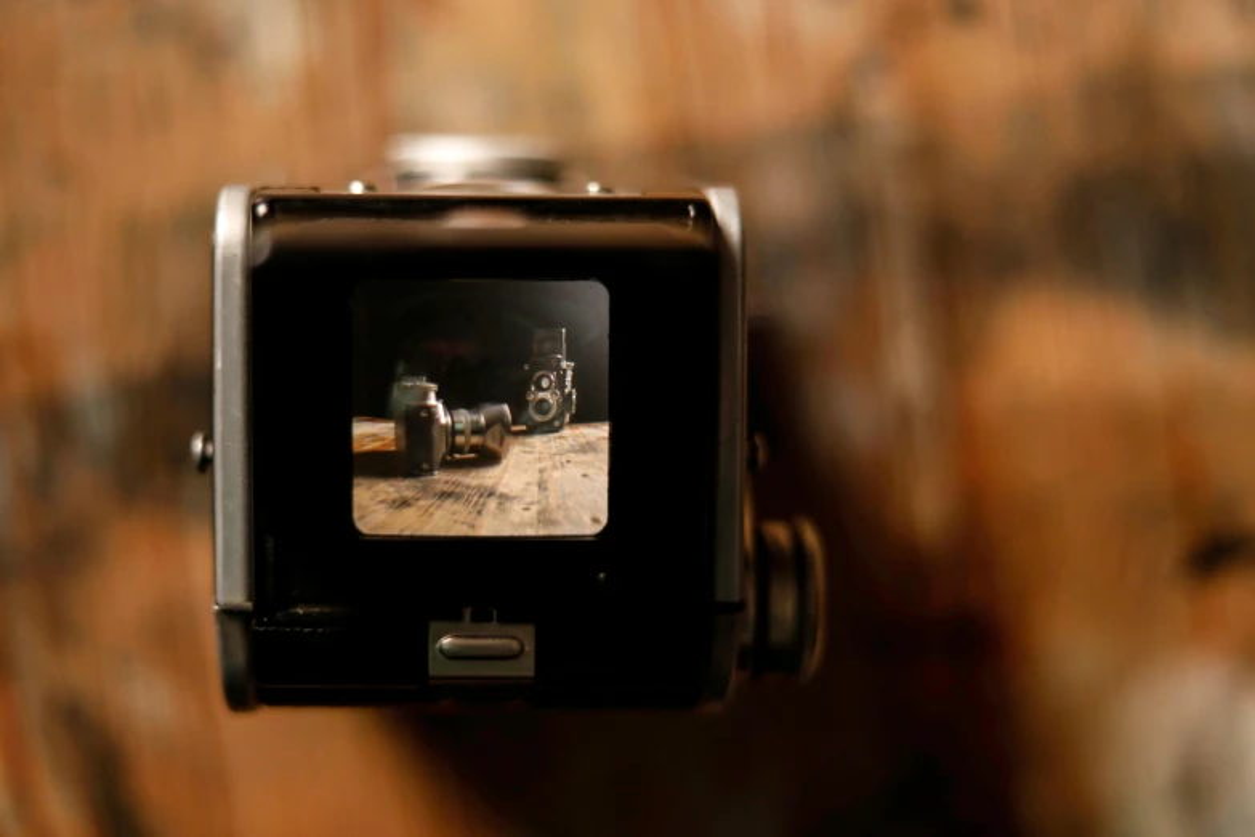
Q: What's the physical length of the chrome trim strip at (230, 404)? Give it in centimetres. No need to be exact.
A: 6 centimeters
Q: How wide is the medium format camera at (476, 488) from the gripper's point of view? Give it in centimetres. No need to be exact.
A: 9 centimeters
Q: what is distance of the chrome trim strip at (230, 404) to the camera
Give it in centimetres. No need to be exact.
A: 24 centimeters
